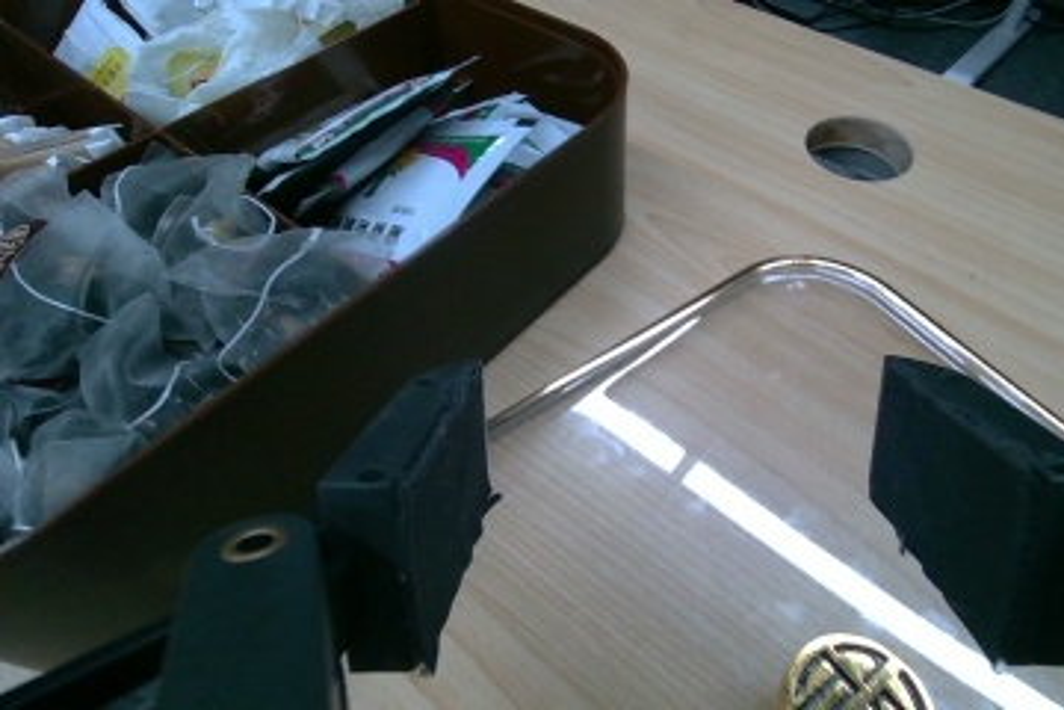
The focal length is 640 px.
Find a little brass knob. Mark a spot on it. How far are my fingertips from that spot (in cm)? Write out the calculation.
Where the fingertips would meet: at (675, 404), depth ≈ 11.2 cm
Little brass knob: at (855, 670), depth ≈ 14.3 cm
Forward = object depth − fingertip depth = 14.3 − 11.2 = 3.1 cm
Right of the fingertips ≈ 4.3 cm
Down from the fingertips ≈ 6.2 cm
Distance = √(forward² + right² + down²) = √(3.1² + 4.3² + 6.2²) = 8.2 cm
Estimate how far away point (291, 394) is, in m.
0.158
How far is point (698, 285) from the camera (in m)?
0.250
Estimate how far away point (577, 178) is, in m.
0.214
